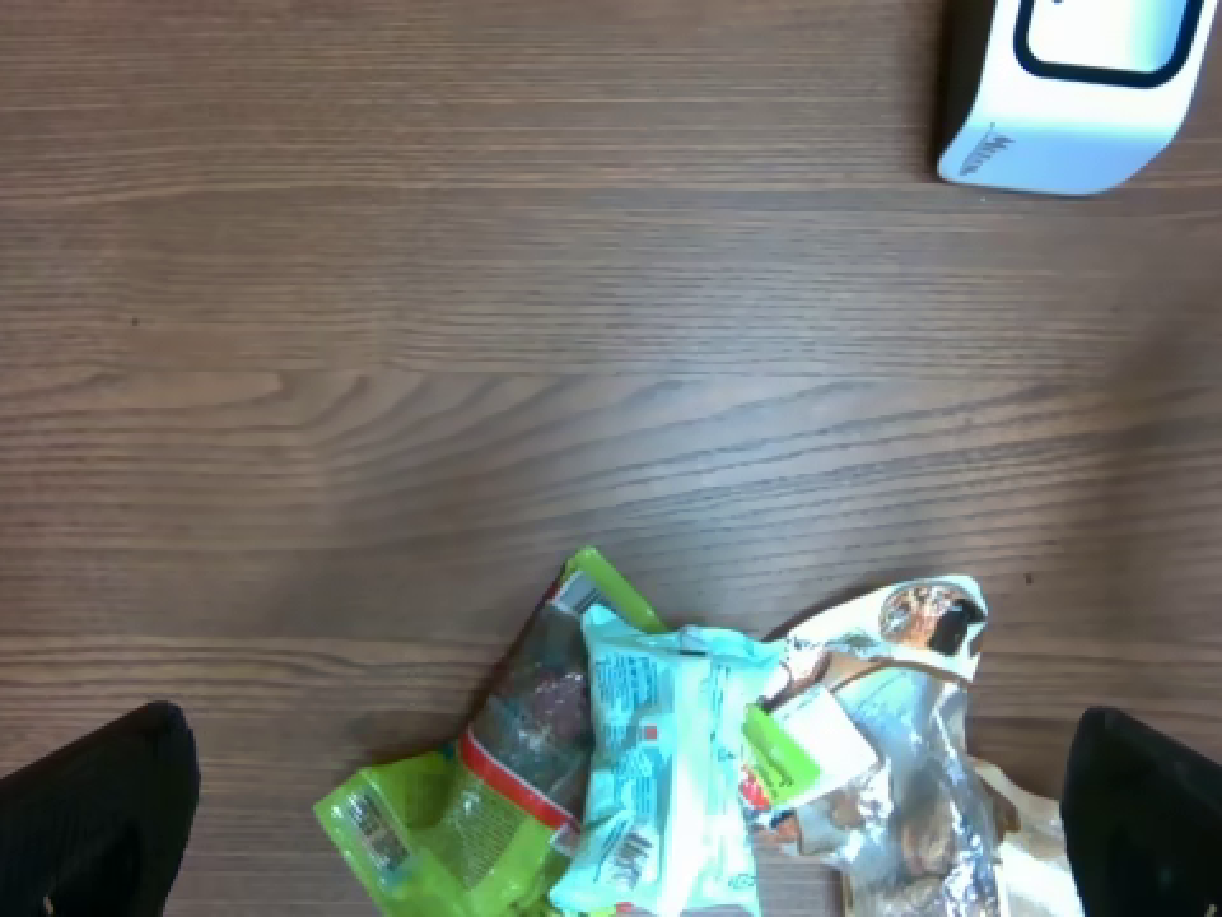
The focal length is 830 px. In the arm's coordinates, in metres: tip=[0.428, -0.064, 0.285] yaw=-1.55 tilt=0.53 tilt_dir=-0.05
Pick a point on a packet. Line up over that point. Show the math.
Packet: at (449, 824)
Where the gripper would land: (590, 578)
Error right in the picture ≈ -0.056 m
Error up in the picture ≈ -0.097 m
Picture right, in the arm's axes = (cos(yaw), sin(yaw)) = (cos(-1.55), sin(-1.55)) = (0.021, -1.000)
Picture up, in the arm's axes = (-sin(yaw), cos(yaw)) = (1.000, 0.021)
Move = error right * picture right + error up * picture up = -0.056 * (0.021, -1.000) + (-0.097) * (1.000, 0.021) = (-0.098, 0.054) m
New position = tip + move = (0.428, -0.064) + (-0.098, 0.054) = (0.330, -0.010) m
Length of the move = sqrt((-0.098)^2 + 0.054^2) = 0.112 m
Lined up to begin with (within 0.02 m)? 0.112 >= 0.02, so no
